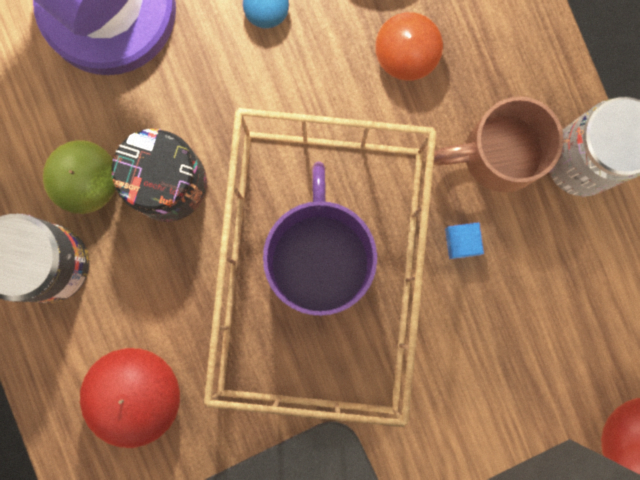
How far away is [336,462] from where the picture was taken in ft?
3.135

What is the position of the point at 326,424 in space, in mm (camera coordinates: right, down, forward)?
(5, 155, 958)

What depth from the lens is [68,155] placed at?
92.8cm

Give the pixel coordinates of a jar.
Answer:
(159,175)

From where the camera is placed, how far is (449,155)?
91.5 centimetres

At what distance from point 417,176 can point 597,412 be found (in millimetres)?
252

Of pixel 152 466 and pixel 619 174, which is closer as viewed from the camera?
pixel 619 174

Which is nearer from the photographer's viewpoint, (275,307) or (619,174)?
(619,174)

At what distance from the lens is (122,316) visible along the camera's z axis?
97.3cm

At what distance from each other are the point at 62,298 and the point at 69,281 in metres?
0.044

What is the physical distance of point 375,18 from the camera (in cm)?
98.9

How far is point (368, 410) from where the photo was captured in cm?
96.3

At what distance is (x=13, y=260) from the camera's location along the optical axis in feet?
2.801

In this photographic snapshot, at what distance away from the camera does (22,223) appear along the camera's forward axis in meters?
0.856

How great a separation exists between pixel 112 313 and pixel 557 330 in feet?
1.247

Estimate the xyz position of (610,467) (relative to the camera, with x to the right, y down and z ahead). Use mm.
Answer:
(181, 142, 711)

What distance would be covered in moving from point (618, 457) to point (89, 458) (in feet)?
1.435

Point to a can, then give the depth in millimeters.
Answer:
(39, 260), 854 millimeters
